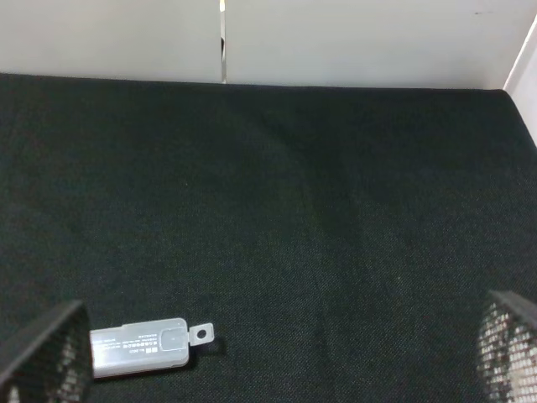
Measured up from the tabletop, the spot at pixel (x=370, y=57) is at 4cm.
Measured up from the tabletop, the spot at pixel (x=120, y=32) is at 6cm.
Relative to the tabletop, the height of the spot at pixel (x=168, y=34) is 6cm.
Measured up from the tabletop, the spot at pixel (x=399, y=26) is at 8cm.
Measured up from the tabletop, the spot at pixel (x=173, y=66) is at 2cm.
